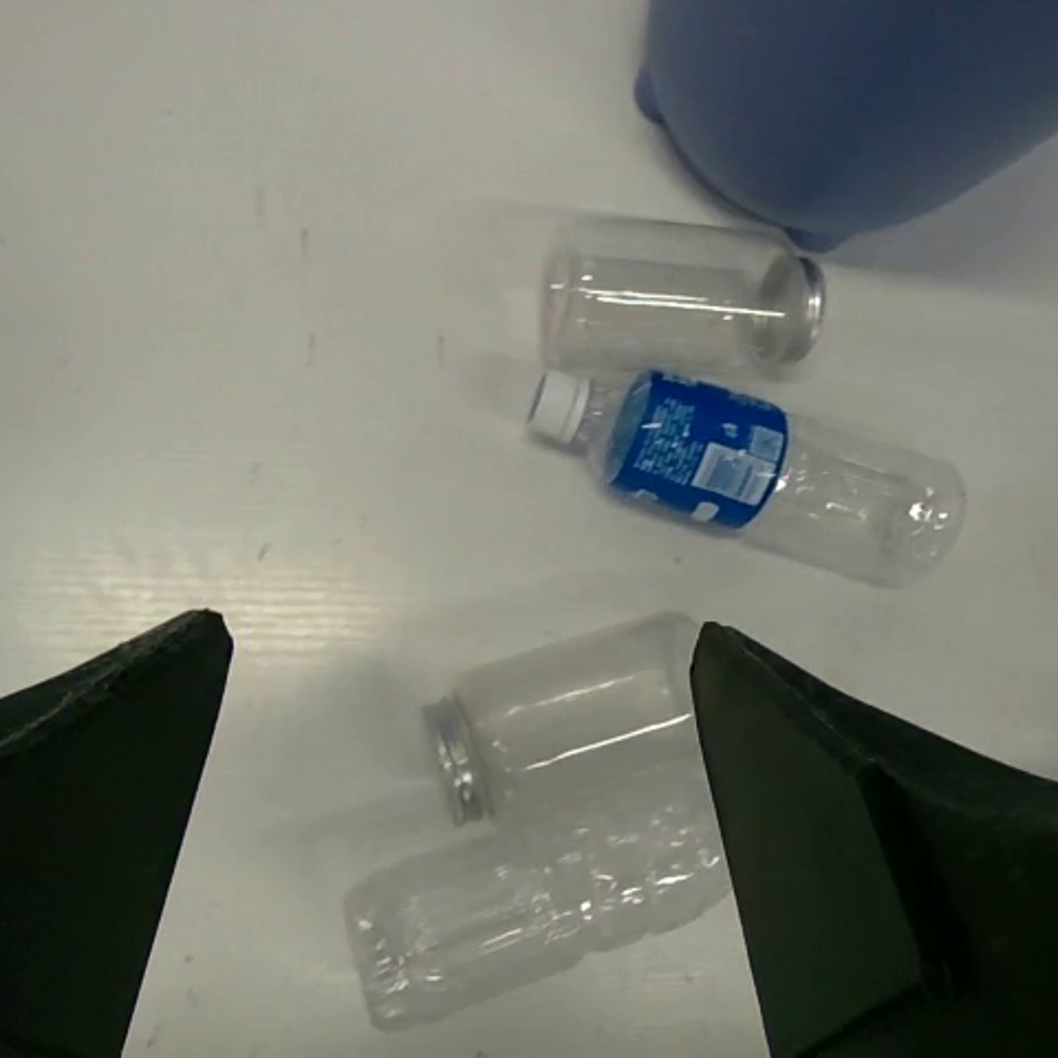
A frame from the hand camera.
Question: Longest visible extent of the bottle near x=816, y=494? Give it in centimeters.
Answer: 22.1cm

Question: What width must the gripper clear to close on the bottle near x=816, y=494? Give it in centimeters.
Answer: 6.0cm

